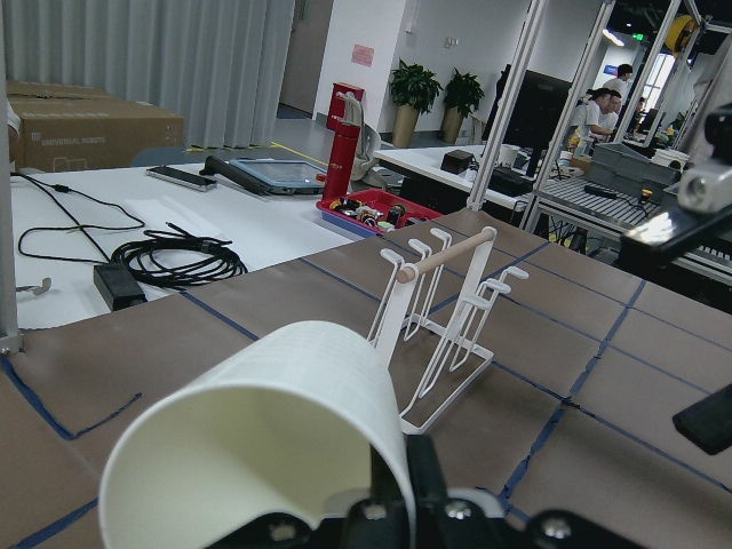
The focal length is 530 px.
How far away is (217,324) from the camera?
666mm

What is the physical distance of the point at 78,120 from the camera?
252.0 cm

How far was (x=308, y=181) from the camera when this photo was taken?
147.7 cm

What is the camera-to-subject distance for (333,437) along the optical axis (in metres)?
0.195

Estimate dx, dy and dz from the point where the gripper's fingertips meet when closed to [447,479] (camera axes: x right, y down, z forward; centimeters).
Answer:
(6.4, 14.4, 35.8)

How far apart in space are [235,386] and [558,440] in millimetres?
577

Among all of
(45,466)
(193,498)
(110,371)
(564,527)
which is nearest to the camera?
(564,527)

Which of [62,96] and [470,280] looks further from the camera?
[62,96]

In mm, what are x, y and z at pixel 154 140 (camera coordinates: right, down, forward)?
(-1190, -738, 2917)

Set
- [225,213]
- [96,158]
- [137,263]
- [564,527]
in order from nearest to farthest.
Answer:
[564,527] → [137,263] → [225,213] → [96,158]

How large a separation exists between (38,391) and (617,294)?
104.9cm

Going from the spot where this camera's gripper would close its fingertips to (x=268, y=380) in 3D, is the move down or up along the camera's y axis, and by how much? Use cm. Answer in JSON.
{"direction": "up", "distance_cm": 3.2}

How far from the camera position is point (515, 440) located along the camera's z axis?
0.601m

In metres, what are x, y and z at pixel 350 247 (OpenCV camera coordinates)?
(-0.038, -0.050, 1.001)

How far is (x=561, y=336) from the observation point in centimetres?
87.4

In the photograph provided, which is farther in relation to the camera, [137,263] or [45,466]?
[137,263]

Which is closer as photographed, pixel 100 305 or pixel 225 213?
pixel 100 305

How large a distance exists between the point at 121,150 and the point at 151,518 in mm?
2987

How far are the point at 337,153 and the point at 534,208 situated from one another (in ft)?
2.596

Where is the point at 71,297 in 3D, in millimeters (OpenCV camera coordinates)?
(-435, 35, 768)

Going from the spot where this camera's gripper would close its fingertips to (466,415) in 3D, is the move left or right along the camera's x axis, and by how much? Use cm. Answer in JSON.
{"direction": "right", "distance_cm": 10.0}

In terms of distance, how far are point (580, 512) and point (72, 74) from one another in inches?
142.08

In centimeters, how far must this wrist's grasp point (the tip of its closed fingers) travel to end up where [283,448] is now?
5.7

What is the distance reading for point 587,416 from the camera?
2.236ft

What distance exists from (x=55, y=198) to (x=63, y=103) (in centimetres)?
201.9

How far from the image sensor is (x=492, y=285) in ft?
1.984

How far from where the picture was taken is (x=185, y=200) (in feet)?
4.009
